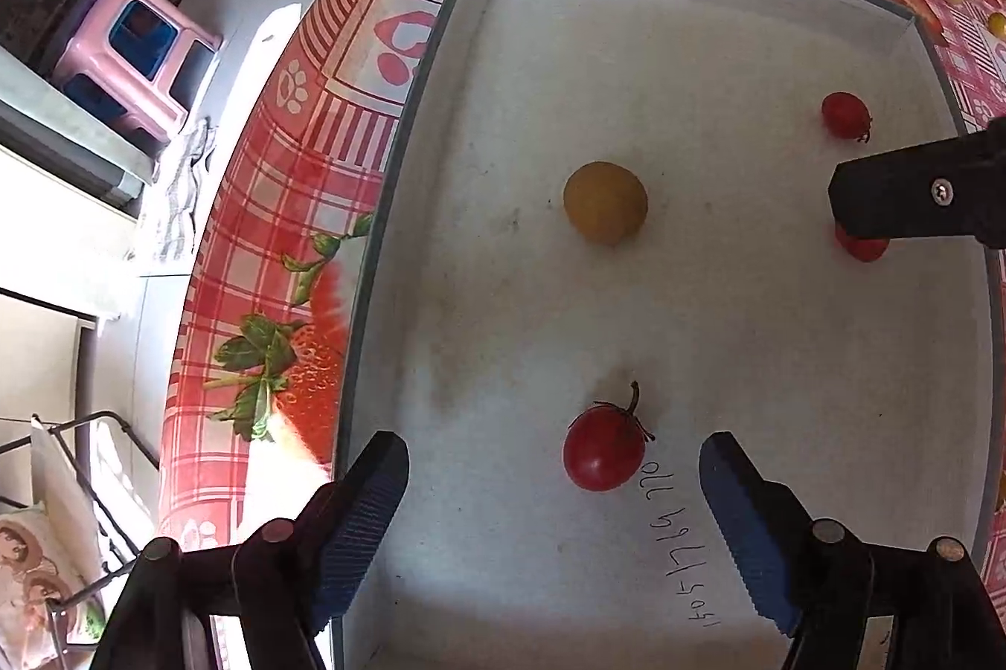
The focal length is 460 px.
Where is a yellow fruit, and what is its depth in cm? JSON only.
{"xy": [604, 195], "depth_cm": 12.8}
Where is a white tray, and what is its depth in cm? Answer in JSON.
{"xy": [521, 607], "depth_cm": 12.4}
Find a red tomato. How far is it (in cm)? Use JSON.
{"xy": [847, 117], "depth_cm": 13.7}
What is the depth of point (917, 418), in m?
0.128
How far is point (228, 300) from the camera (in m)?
0.112
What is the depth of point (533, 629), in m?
0.123
